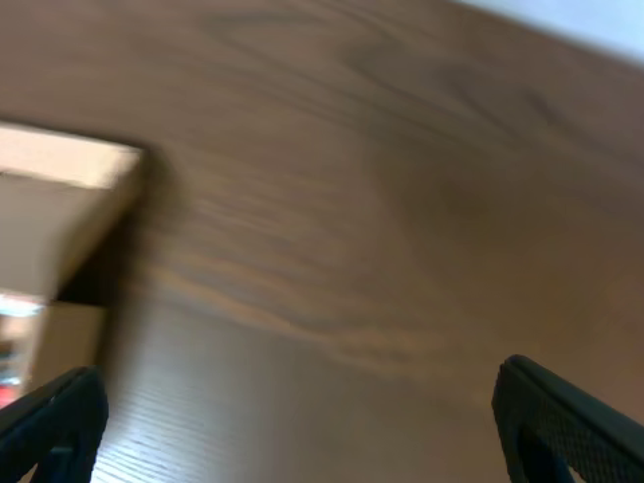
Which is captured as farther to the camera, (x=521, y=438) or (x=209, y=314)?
(x=209, y=314)

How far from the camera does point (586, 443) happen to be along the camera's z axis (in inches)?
2.74

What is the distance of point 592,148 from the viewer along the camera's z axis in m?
0.413

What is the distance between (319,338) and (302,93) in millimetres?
214

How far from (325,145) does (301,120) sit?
3.1cm

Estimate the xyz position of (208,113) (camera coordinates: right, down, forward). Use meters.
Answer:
(-0.100, -0.112, 0.373)

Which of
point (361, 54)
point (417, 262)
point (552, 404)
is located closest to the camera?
point (552, 404)

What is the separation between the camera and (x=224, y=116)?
37.5cm

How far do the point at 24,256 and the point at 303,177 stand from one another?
0.712ft

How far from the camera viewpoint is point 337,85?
39.3 cm

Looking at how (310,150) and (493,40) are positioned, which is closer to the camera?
(310,150)

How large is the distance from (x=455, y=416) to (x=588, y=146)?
0.269m

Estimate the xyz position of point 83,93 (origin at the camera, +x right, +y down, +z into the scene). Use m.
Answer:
(-0.208, -0.130, 0.362)

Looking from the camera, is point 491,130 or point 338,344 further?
point 491,130

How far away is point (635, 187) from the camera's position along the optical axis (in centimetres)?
41.1

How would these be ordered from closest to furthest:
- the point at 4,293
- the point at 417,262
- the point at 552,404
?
1. the point at 552,404
2. the point at 4,293
3. the point at 417,262

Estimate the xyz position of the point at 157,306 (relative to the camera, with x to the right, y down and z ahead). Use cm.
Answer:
(-13.3, 5.3, 34.2)

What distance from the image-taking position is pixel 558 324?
1.248 ft

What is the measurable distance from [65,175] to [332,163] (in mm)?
226

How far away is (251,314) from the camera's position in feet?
1.148

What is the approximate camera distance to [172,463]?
0.324 m

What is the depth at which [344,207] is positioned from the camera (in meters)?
0.375

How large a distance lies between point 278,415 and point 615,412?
30.1 cm
